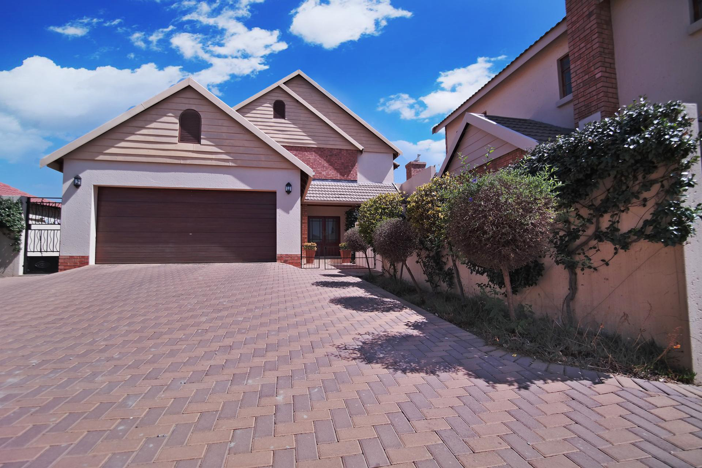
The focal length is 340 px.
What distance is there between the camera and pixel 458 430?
258 centimetres

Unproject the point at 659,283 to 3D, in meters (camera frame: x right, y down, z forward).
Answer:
(3.39, 0.55, 3.76)

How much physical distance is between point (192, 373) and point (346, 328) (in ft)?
7.47

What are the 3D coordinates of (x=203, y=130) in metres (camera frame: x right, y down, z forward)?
(-4.57, -3.20, 10.59)

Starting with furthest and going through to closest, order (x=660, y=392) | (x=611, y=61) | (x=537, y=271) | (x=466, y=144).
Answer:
(x=466, y=144)
(x=611, y=61)
(x=537, y=271)
(x=660, y=392)

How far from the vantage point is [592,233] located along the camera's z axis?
447 centimetres

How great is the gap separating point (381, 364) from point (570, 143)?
373cm

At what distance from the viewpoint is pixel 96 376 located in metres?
3.45

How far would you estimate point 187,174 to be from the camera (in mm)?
10430

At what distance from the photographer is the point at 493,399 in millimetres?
3031

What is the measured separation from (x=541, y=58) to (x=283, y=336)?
33.8 feet

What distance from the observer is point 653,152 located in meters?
3.61

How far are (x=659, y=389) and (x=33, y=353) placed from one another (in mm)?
6692

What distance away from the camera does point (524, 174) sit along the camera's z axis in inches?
193

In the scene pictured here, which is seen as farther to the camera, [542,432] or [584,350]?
[584,350]

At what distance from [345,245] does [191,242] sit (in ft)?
20.7

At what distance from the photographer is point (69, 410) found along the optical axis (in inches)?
111

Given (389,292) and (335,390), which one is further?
(389,292)

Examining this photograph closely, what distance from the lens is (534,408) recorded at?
9.48ft

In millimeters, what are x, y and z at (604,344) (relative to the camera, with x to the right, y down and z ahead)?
(3022, 1312, 4074)

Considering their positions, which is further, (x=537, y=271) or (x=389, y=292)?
(x=389, y=292)

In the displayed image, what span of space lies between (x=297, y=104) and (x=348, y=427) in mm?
18220

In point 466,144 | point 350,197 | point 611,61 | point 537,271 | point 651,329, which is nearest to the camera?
point 651,329
